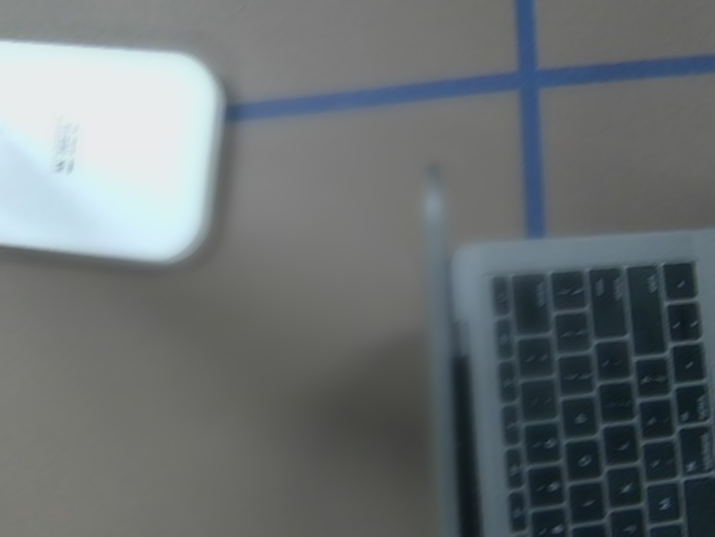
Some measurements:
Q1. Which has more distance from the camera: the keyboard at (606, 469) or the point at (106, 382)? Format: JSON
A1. {"estimate": "point at (106, 382)"}

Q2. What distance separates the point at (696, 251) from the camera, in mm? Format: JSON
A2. {"estimate_mm": 376}

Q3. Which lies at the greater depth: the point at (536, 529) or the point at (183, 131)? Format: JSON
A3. {"estimate": "point at (183, 131)"}

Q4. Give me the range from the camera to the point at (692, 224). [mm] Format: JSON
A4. {"estimate_mm": 383}

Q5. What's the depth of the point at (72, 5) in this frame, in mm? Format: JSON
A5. {"estimate_mm": 471}

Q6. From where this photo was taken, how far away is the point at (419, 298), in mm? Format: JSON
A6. {"estimate_mm": 411}

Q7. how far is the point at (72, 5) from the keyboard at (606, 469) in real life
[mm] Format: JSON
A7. {"estimate_mm": 410}

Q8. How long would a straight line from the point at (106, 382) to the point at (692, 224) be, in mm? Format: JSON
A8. {"estimate_mm": 340}

